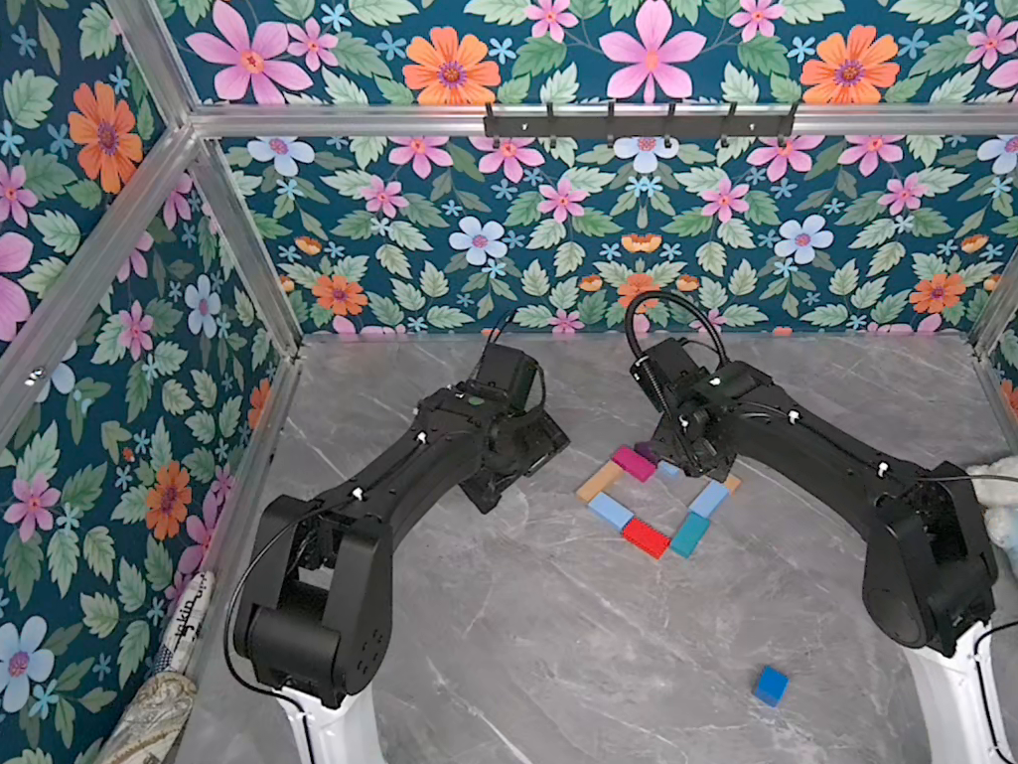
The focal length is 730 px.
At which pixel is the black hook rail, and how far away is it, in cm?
(671, 124), 93.4 cm
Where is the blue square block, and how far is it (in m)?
(771, 687), 0.851 m
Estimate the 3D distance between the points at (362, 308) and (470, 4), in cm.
53.8
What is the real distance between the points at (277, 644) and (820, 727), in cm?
61.7
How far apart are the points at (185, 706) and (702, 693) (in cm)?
60.6
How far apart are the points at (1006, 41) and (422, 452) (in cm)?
84.8
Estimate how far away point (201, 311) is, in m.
1.025
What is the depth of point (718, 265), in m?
1.159
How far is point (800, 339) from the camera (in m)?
1.243
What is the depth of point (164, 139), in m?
0.918
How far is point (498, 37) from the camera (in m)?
0.879
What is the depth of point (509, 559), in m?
0.974
